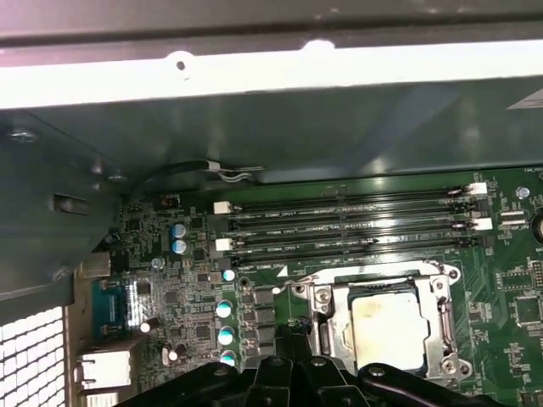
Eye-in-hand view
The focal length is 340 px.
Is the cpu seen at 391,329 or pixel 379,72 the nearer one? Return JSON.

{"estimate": "pixel 379,72"}

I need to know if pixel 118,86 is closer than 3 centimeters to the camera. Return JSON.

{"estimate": false}

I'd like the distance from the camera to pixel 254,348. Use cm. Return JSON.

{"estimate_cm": 19.6}

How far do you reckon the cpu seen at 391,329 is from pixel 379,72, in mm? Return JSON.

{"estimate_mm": 173}

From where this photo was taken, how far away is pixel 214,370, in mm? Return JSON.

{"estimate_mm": 106}

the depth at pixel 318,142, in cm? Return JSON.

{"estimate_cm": 13.9}

